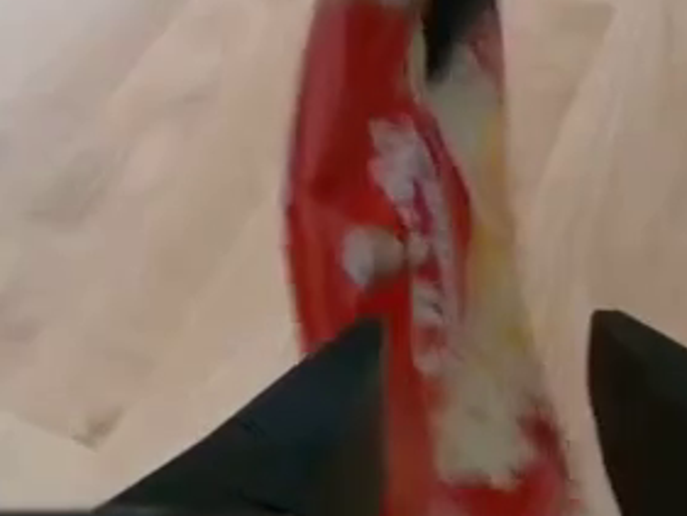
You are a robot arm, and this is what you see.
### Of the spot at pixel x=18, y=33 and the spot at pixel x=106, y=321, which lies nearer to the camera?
The spot at pixel x=106, y=321.

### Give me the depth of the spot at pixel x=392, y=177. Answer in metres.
0.144 metres.

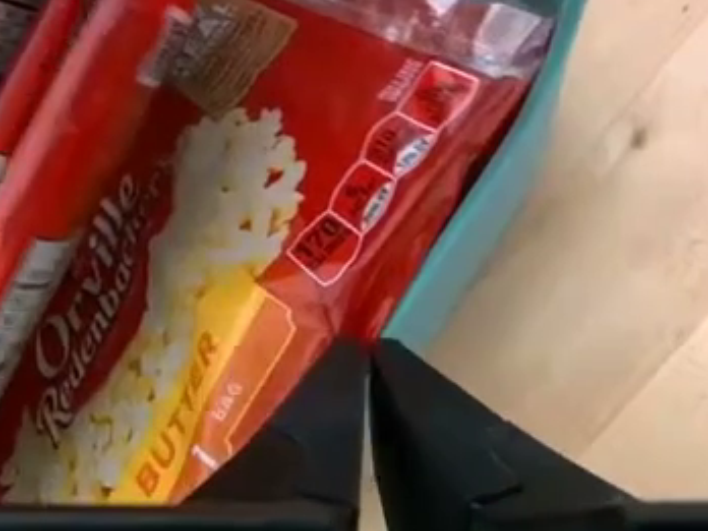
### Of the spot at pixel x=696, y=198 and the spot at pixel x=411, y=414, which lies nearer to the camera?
The spot at pixel x=411, y=414.

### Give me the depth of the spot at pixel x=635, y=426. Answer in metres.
0.158 metres.

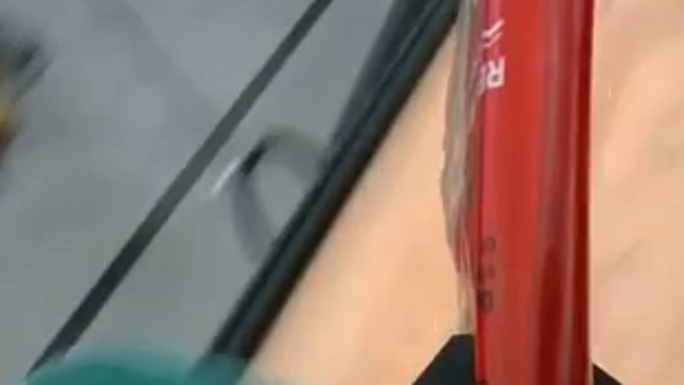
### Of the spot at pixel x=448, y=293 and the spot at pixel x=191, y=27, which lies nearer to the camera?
The spot at pixel x=448, y=293.

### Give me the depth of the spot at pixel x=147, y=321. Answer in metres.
1.735 metres.

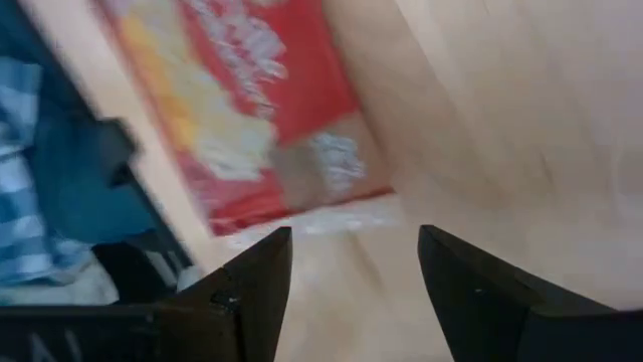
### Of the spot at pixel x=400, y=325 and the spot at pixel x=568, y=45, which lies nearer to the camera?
The spot at pixel x=568, y=45.

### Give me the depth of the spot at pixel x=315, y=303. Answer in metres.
0.195 metres.

